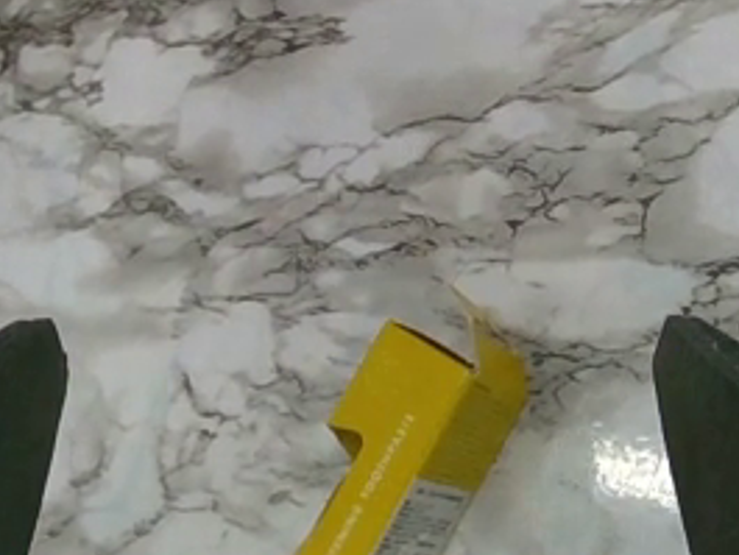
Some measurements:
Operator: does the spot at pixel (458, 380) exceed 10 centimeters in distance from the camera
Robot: Yes.
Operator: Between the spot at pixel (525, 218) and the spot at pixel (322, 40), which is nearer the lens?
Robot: The spot at pixel (525, 218).
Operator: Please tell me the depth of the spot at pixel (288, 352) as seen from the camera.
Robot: 36.3 centimeters.
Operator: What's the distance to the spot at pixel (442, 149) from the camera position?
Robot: 35.6 centimeters.
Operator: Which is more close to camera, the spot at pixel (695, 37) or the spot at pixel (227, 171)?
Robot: The spot at pixel (695, 37).
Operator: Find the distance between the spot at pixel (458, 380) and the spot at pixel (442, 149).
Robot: 9.9 centimeters.
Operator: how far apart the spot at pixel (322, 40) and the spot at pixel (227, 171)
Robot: 6.0 centimeters.
